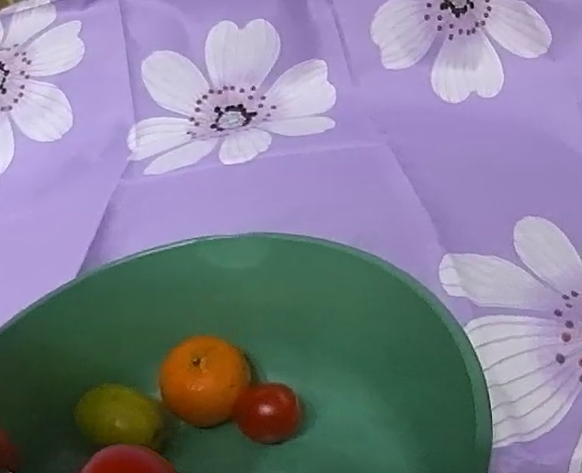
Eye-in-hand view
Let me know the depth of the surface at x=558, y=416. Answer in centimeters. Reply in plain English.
Close to 21.1 centimeters.

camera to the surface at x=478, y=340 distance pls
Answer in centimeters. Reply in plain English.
About 25.4 centimeters.

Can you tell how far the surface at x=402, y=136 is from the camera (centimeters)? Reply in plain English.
Roughly 48.2 centimeters.

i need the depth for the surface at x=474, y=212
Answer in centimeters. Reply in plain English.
36.4 centimeters, roughly.

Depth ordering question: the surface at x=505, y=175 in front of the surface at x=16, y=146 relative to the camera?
yes

